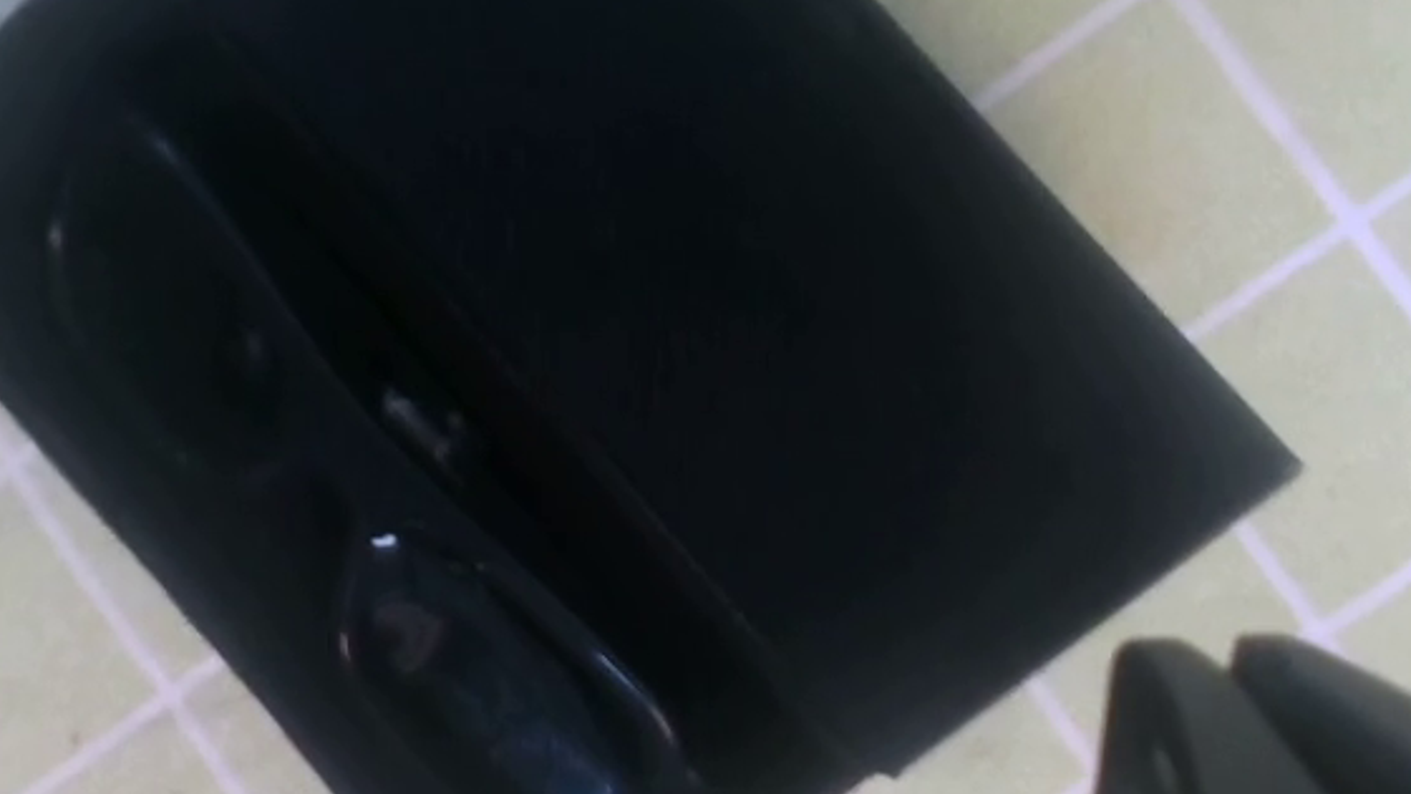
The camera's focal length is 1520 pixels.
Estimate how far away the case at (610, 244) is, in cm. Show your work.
Real size ≈ 13.0 cm
Opposite edges: (178, 603), (886, 16)
Size in pixels = sqrt((886 - 178)^2 + (603 - 16)^2) = 920 px
Distance from the camera = focal length * real size / size in pixels = 1520 * 13.0 / 920 = 21.5 cm
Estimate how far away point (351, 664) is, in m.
0.220
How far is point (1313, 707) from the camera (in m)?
0.101
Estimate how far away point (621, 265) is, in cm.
19.9
